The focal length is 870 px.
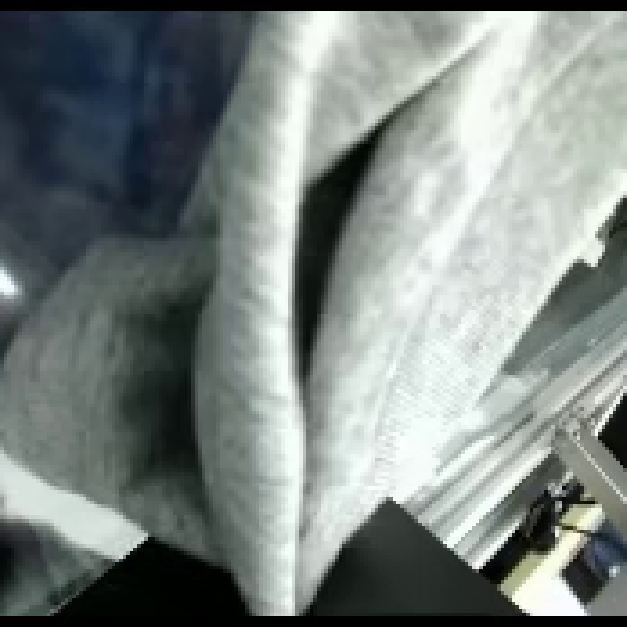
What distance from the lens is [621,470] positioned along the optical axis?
53.6 centimetres

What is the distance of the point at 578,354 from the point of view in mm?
525

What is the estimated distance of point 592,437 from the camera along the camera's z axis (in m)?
0.551

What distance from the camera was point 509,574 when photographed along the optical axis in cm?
76.3

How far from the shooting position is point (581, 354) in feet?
1.752

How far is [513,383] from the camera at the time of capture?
43.4 centimetres

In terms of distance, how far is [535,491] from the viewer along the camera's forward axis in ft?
2.241

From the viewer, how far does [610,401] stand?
64.8 centimetres

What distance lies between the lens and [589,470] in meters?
0.524
